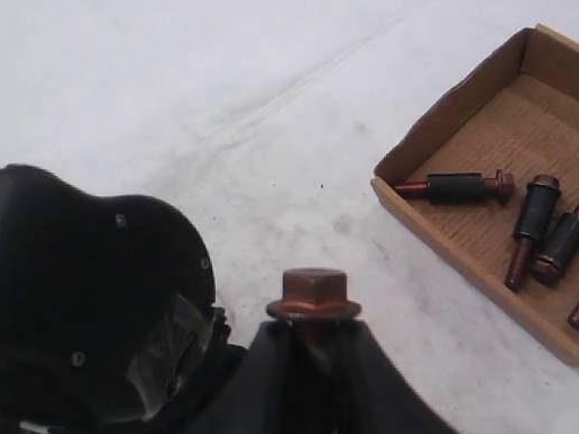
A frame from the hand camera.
What's the depth to the surface at (463, 49)? Answer: The range from the camera to the surface at (463, 49) is 401mm.
How far apart, point to point, are the box @ (462, 86) and the copper-coloured bolt @ (314, 293)? Answer: A string stretched from the box @ (462, 86) to the copper-coloured bolt @ (314, 293) would measure 281mm.
Is distance camera to the box @ (462, 86) smaller than 100mm? Return a boolean. Answer: False
distance camera the surface at (58, 160) Answer: Relative to the camera, the surface at (58, 160) sits at a depth of 452mm.
If you measured straight from the surface at (101, 246) to the surface at (463, 49) with a ruler, what would you get? Answer: The distance from the surface at (101, 246) to the surface at (463, 49) is 327mm.
how far away is the surface at (306, 240) from the camera in this shot Answer: The distance between the camera and the surface at (306, 240) comes out to 375mm.
For the surface at (136, 333) and the copper-coloured bolt @ (314, 293), whose distance to the camera is larger? Answer: Between the copper-coloured bolt @ (314, 293) and the surface at (136, 333), the one that lies farther from the camera is the surface at (136, 333).
